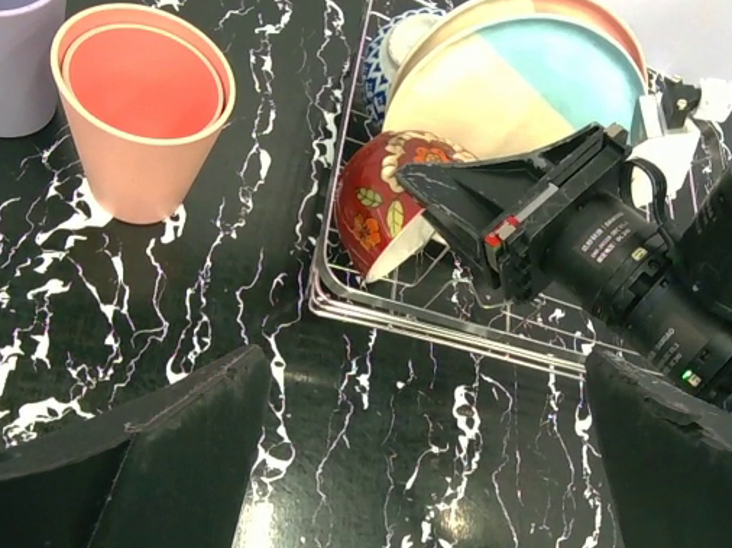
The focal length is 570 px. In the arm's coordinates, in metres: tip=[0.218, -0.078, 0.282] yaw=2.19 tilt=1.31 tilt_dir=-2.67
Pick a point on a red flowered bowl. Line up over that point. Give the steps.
Red flowered bowl: pixel (382, 226)
Going straight down, the gripper lands at: (235, 464)
Gap right in the picture ≈ 0.048 m
Gap up in the picture ≈ 0.134 m
Picture right, in the arm's axes = (cos(yaw), sin(yaw)) = (cos(2.19), sin(2.19)) = (-0.580, 0.814)
Picture up, in the arm's axes = (-sin(yaw), cos(yaw)) = (-0.814, -0.580)
Move = gap right × picture right + gap up × picture up = 0.048 × (-0.580, 0.814) + 0.134 × (-0.814, -0.580) = (-0.137, -0.039) m
Target = tip + move = (0.218, -0.078) + (-0.137, -0.039) = (0.081, -0.117) m
Length of the move = √((-0.137)² + (-0.039)²) = 0.142 m
Lined up before moving (within 0.02 m)? 0.142 ≥ 0.02, so no
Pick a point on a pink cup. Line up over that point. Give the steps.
Pink cup: pixel (148, 88)
Going straight down, the gripper lands at: (235, 464)
Gap right in the picture ≈ -0.097 m
Gap up in the picture ≈ 0.208 m
Picture right, in the arm's axes = (cos(yaw), sin(yaw)) = (cos(2.19), sin(2.19)) = (-0.580, 0.814)
Picture up, in the arm's axes = (-sin(yaw), cos(yaw)) = (-0.814, -0.580)
Move = gap right × picture right + gap up × picture up = -0.097 × (-0.580, 0.814) + 0.208 × (-0.814, -0.580) = (-0.113, -0.200) m
Target = tip + move = (0.218, -0.078) + (-0.113, -0.200) = (0.105, -0.278) m
Length of the move = √((-0.113)² + (-0.200)²) = 0.230 m
Lined up before moving (within 0.02 m)? 0.230 ≥ 0.02, so no
